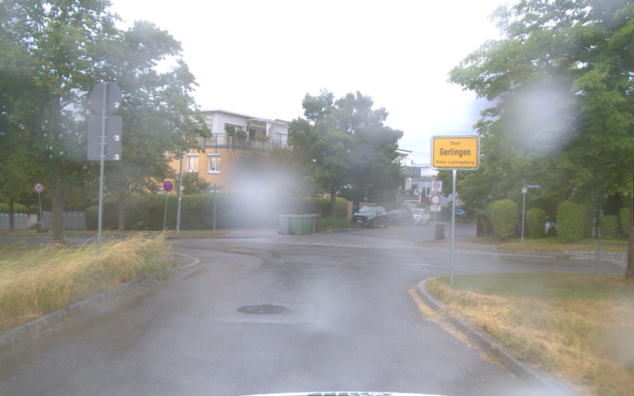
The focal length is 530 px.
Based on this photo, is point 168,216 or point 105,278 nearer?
point 105,278

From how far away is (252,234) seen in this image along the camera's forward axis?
31.6 meters

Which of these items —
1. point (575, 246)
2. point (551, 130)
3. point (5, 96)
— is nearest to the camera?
point (551, 130)

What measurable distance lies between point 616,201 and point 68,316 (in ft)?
107

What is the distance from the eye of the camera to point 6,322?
5.67 m

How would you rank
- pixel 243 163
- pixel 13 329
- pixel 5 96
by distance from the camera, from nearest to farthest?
1. pixel 13 329
2. pixel 5 96
3. pixel 243 163

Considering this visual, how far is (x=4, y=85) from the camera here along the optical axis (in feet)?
60.5

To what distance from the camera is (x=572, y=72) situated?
11441 mm

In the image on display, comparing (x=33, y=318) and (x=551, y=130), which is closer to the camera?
(x=33, y=318)

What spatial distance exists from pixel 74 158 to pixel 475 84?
12.3m

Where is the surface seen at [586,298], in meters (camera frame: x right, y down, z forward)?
(4.61, 1.73, 9.30)

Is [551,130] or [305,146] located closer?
[551,130]

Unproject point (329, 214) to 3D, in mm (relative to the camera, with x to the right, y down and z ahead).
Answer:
(537, 1460, 40888)

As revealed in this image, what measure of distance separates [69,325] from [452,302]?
5.14 m

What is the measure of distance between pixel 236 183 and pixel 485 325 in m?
36.0

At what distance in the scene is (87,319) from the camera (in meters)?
6.97

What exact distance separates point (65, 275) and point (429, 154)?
709 cm

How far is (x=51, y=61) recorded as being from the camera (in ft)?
52.8

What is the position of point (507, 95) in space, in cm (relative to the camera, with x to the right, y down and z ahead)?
(445, -228, 1281)

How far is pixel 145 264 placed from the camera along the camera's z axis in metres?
9.95

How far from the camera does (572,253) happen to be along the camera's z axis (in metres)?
21.1

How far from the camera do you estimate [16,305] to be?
601cm

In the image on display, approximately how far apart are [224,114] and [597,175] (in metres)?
34.3
